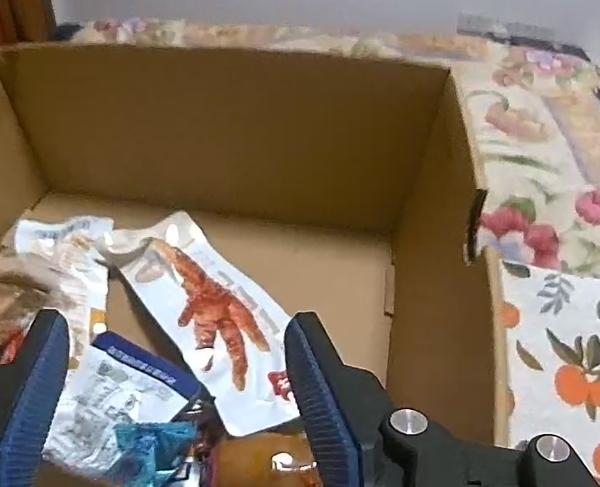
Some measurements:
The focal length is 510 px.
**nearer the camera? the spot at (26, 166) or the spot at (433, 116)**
spot at (433, 116)

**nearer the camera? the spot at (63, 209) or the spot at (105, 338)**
spot at (105, 338)

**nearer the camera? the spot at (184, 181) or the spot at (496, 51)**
spot at (184, 181)

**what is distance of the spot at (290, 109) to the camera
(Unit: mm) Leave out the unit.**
293

